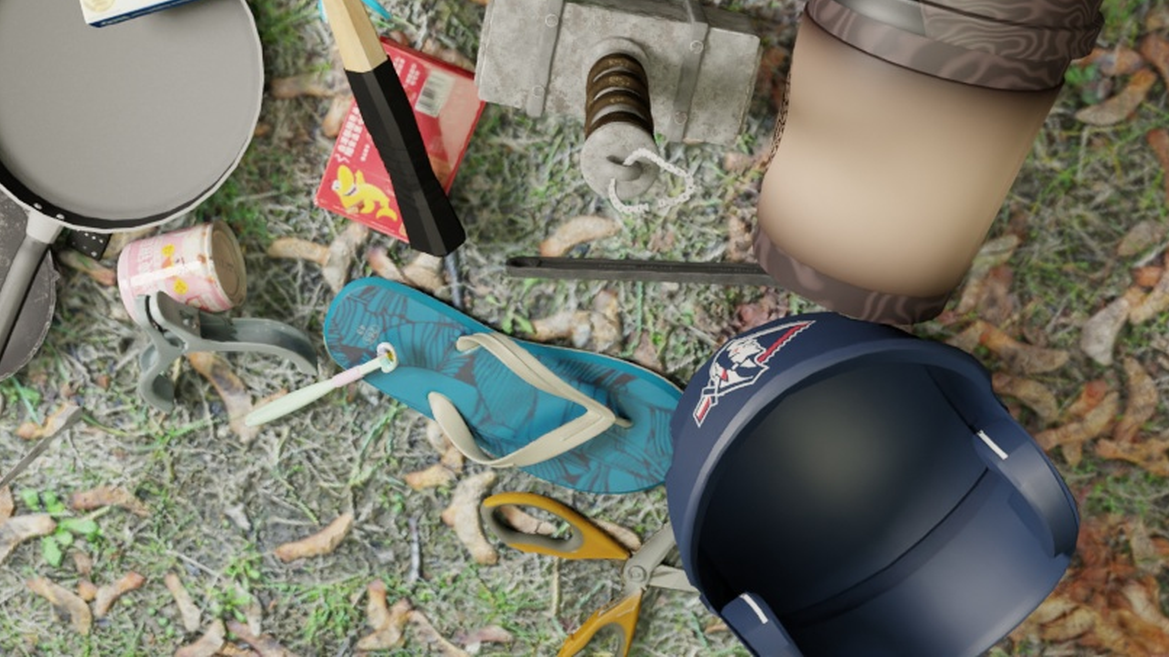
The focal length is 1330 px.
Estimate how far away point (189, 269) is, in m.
0.951
